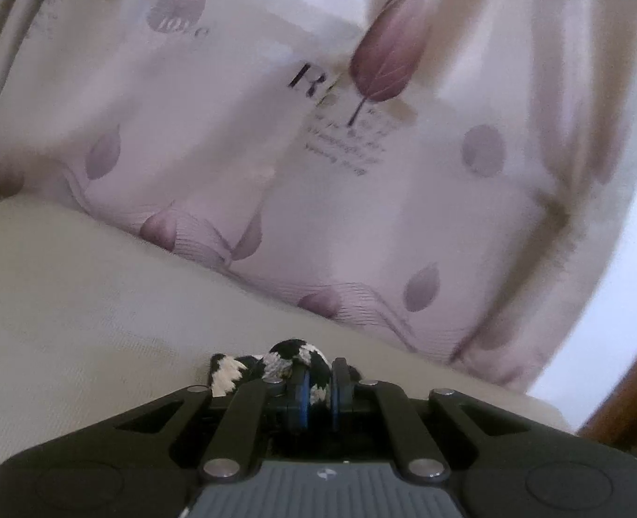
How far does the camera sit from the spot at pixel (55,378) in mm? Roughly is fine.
roughly 197 mm
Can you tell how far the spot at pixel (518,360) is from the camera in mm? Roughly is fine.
roughly 578 mm
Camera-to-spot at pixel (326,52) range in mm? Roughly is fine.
roughly 378 mm
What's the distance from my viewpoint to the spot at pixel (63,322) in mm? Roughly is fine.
roughly 247 mm
